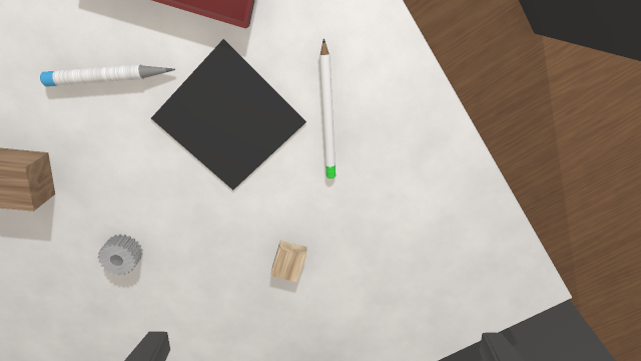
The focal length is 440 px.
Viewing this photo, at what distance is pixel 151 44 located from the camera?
1.193ft

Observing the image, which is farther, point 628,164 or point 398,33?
point 628,164

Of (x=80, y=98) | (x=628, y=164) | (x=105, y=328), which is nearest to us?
(x=80, y=98)

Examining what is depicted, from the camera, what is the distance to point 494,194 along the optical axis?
1.373 ft

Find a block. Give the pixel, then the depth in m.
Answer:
(288, 261), 0.433 m

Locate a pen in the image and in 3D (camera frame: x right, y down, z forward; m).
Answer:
(328, 110), at (0.006, -0.060, 0.377)

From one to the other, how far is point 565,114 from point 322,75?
1.112 m

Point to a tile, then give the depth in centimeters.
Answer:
[228,116], 38.6 centimeters

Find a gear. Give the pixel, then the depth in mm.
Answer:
[120, 255], 429 mm

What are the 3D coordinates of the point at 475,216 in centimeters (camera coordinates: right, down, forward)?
(15.2, 3.5, 42.9)

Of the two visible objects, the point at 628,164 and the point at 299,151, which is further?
the point at 628,164

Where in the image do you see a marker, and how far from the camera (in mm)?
(100, 74), 362 mm

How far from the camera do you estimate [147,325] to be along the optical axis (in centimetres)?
49.1

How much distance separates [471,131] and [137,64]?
0.964 feet

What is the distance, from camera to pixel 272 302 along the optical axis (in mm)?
476

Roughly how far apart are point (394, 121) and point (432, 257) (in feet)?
0.498

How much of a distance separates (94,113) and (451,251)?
0.363 metres

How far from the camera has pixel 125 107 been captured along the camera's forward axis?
386 mm

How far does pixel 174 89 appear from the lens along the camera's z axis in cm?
37.9

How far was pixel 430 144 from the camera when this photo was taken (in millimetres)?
398

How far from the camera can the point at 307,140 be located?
398 millimetres

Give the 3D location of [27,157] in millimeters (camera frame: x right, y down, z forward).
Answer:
(-261, -20, 390)
